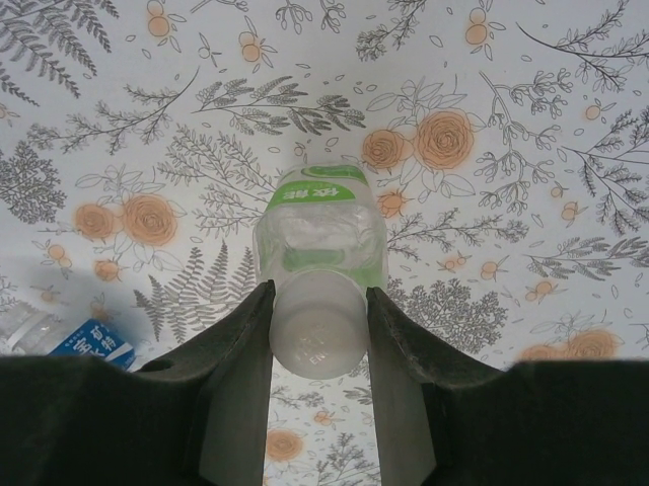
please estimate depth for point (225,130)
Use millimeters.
About 266 mm.
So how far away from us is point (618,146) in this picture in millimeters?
The camera is 266 mm from point (618,146).
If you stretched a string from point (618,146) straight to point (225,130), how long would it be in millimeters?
Looks like 264 mm.
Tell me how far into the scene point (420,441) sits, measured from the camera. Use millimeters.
It's roughly 64 mm from the lens.
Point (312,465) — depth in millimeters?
Roughly 380 mm from the viewpoint.
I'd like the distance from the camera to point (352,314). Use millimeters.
Estimated at 124 mm.
